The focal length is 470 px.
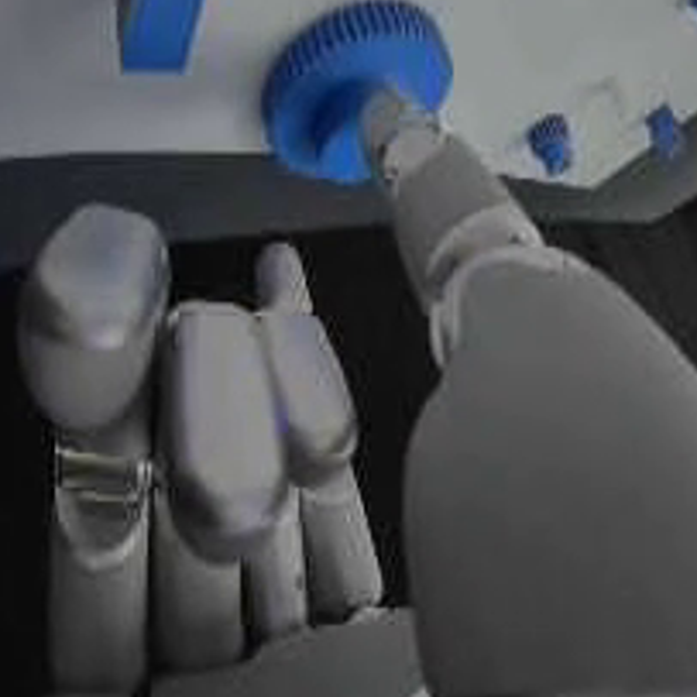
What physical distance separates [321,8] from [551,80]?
0.397ft

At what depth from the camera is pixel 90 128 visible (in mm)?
117

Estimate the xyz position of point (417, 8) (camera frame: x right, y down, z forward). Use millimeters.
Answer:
(19, -79, 120)

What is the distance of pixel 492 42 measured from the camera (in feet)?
0.48

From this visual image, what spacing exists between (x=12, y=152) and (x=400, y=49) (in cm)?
11.2

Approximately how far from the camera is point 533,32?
14.6 cm

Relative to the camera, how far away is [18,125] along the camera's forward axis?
101mm

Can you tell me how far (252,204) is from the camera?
203 mm

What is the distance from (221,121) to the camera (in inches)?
5.46

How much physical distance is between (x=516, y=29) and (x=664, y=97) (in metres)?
0.16

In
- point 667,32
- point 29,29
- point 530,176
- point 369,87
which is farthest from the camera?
point 530,176

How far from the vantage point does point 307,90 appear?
0.12 metres

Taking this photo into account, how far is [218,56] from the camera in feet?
0.37

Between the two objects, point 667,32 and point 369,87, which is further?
point 667,32

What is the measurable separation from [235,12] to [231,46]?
0.01 metres

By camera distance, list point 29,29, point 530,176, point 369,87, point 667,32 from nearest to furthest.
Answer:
point 29,29
point 369,87
point 667,32
point 530,176

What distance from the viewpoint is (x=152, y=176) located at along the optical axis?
0.510ft

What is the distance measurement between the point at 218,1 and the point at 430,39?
0.06 meters

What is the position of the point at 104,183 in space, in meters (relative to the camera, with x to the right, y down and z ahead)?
(-0.085, -0.046, 0.146)

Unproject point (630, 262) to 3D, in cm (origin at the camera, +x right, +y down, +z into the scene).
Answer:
(85.5, -21.2, 124.1)

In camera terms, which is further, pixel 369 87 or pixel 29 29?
pixel 369 87

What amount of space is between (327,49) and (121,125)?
6.2 centimetres

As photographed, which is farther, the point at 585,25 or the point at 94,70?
the point at 585,25
